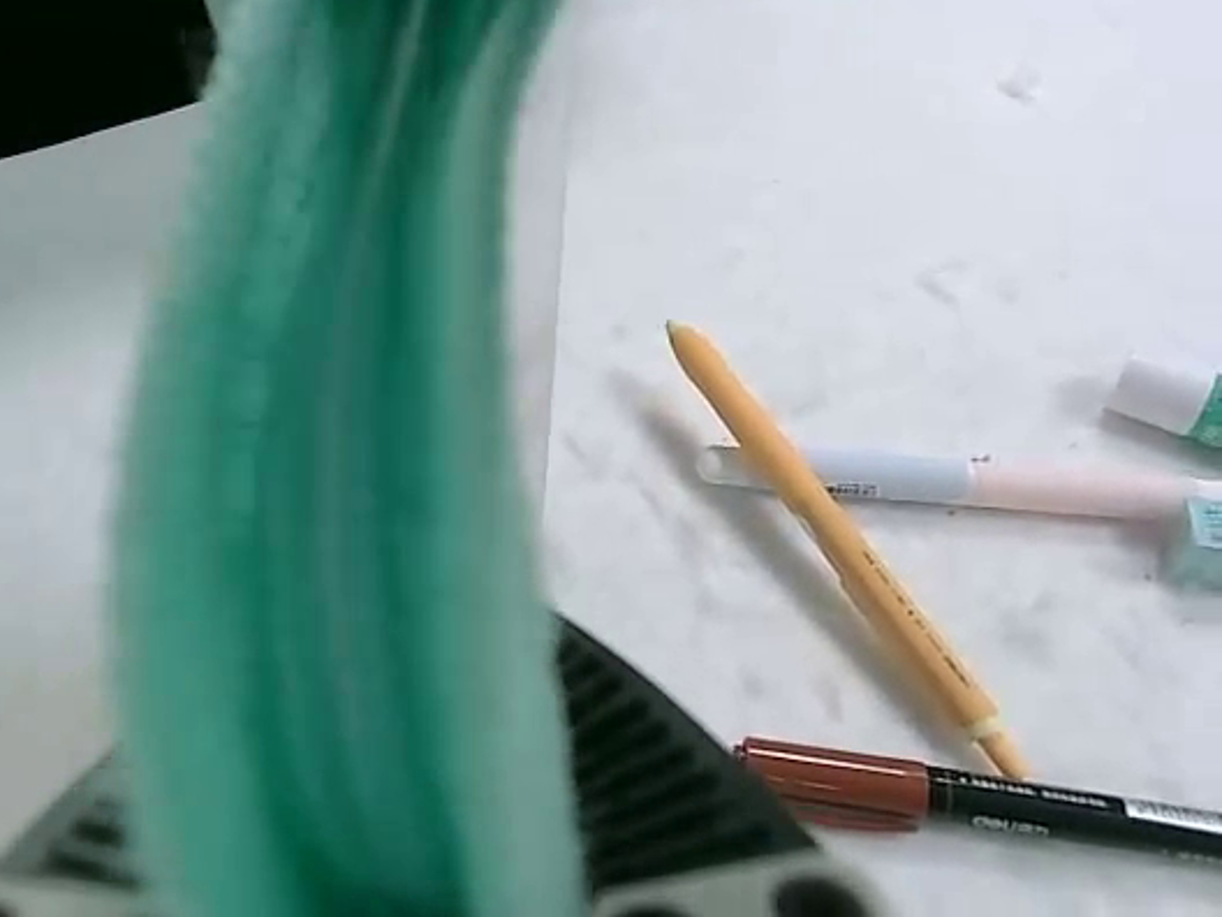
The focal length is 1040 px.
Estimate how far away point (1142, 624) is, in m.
0.254
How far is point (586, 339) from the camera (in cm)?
33.5
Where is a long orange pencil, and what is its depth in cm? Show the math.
Pixel: (869, 582)
Edges: (670, 325), (1020, 777)
Size in pixels = √((1020 - 670)² + (777 - 325)²) = 572 px
Real size ≈ 14.2 cm
Distance = focal length · real size / size in pixels = 1040 · 14.2 / 572 = 25.8 cm
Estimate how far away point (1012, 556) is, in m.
0.270
